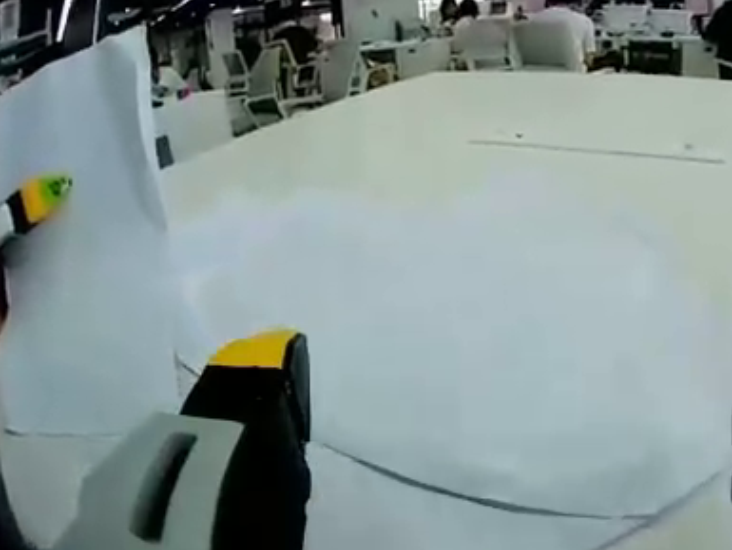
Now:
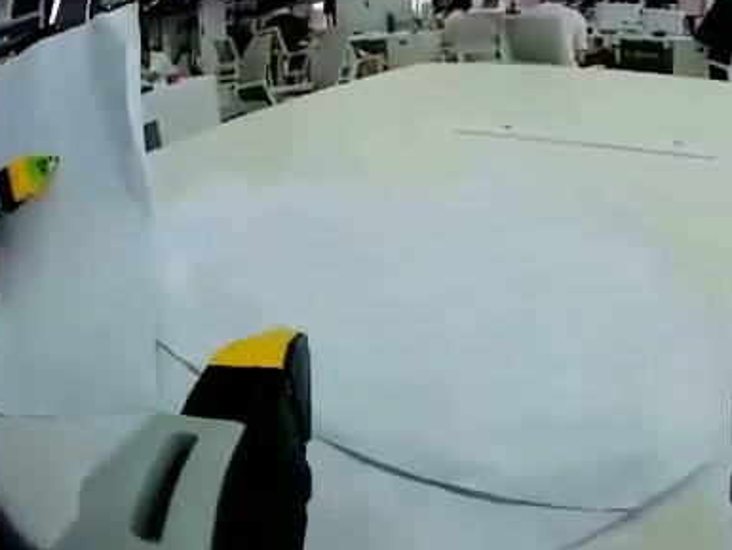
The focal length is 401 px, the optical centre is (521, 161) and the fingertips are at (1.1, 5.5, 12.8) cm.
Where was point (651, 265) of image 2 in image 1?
[662, 272]
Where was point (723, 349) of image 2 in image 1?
[727, 352]
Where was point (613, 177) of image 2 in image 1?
[624, 184]
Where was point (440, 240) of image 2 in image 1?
[453, 252]
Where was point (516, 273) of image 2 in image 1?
[529, 283]
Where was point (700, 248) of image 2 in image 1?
[711, 253]
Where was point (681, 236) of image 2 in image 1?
[692, 242]
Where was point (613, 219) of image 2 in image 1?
[625, 227]
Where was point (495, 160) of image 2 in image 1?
[504, 169]
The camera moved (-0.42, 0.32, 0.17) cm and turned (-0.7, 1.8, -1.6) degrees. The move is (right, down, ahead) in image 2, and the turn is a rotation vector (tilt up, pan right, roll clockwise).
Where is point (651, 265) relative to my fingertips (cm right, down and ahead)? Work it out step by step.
Same point in image 1: (662, 272)
Lens distortion: too large to triangulate
Depth ≈ 22.1 cm
Right of the camera ≈ 7.6 cm
Down from the camera ≈ 6.1 cm
From the fingertips = (right, down, depth) − fingertips = (7.6, 6.1, 22.1) − (1.1, 5.5, 12.8) = (6.5, 0.6, 9.3) cm
Would the fingertips close on that exact spot? no
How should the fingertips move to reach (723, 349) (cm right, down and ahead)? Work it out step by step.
Same point in image 1: (727, 352)
Lens distortion: too large to triangulate
Depth ≈ 15.3 cm
Right of the camera ≈ 9.3 cm
Down from the camera ≈ 8.7 cm
From the fingertips = (right, down, depth) − fingertips = (9.3, 8.7, 15.3) − (1.1, 5.5, 12.8) = (8.2, 3.2, 2.5) cm
Would the fingertips close on that exact spot? no
